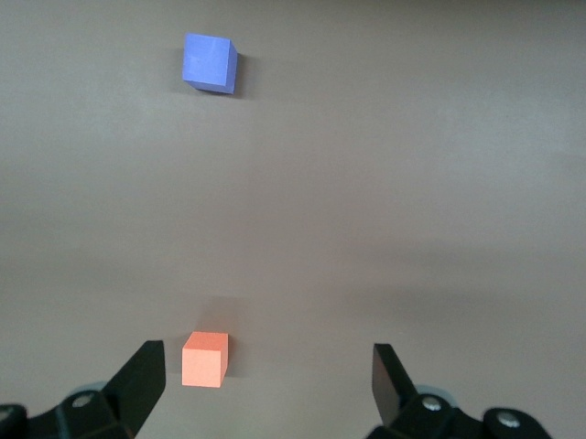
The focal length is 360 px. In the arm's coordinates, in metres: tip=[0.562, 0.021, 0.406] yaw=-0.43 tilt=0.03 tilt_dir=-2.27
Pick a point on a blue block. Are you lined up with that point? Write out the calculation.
Blue block: pixel (211, 57)
Where the gripper would land: (288, 221)
Offset right in the image ≈ -0.097 m
Offset up in the image ≈ 0.234 m
Image right, in the arm's axes = (cos(yaw), sin(yaw)) = (cos(-0.43), sin(-0.43)) = (0.909, -0.417)
Image up, in the arm's axes = (-sin(yaw), cos(yaw)) = (0.417, 0.909)
Move = offset right * image right + offset up * image up = -0.097 * (0.909, -0.417) + 0.234 * (0.417, 0.909) = (0.009, 0.253) m
Target = tip + move = (0.562, 0.021) + (0.009, 0.253) = (0.571, 0.274) m
Distance to move = sqrt(0.009^2 + 0.253^2) = 0.253 m
Lined up (within 0.02 m)? 0.253 >= 0.02, so no
